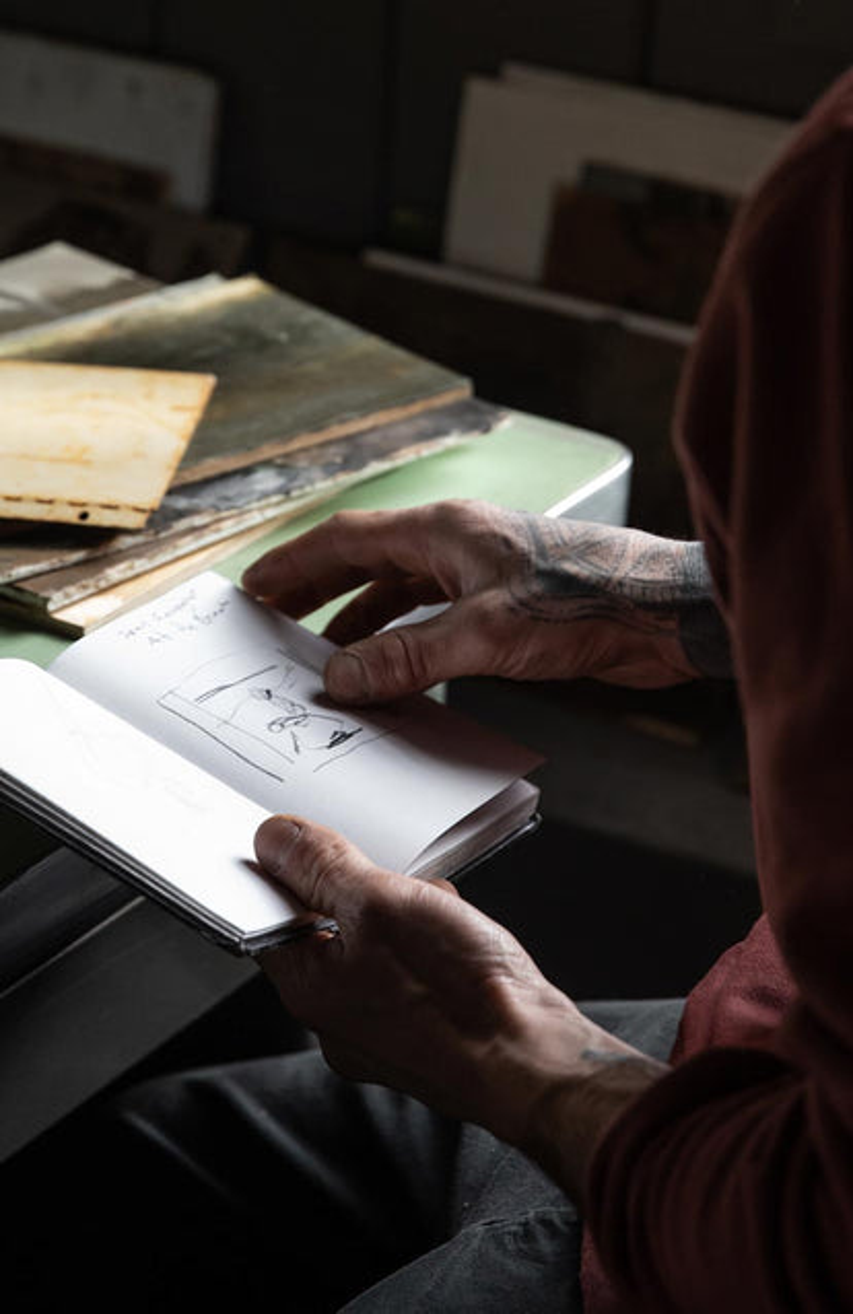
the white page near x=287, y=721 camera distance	923 millimetres
